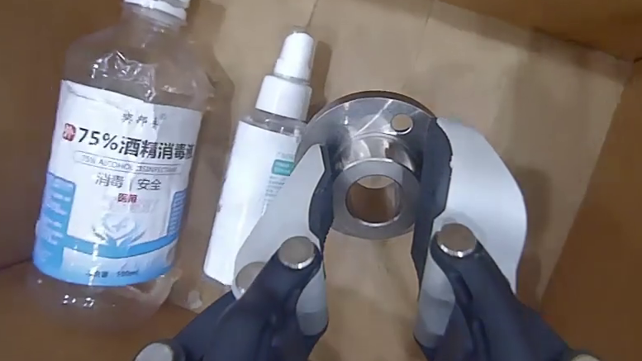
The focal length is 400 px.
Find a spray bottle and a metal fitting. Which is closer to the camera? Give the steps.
Spray bottle: pixel (263, 171), depth: about 19.3 cm
Metal fitting: pixel (372, 147), depth: about 12.4 cm
Depths: 12.4 < 19.3
Closer to the camera: metal fitting
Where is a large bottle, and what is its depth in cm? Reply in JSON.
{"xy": [116, 164], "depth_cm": 17.7}
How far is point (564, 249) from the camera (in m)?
0.210
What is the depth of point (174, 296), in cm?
24.3
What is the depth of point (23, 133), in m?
0.198
